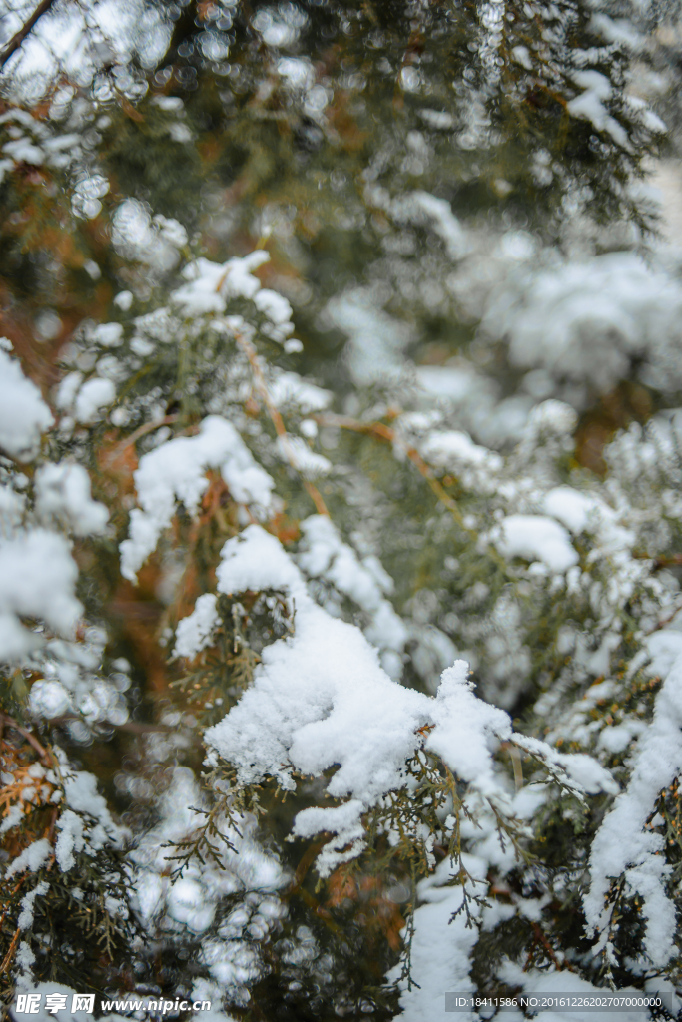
nearer of the clump of snow at <342, 710> and the brown twig at <278, 418> - The clump of snow.
the brown twig at <278, 418> breadth - 0.5 centimetres.
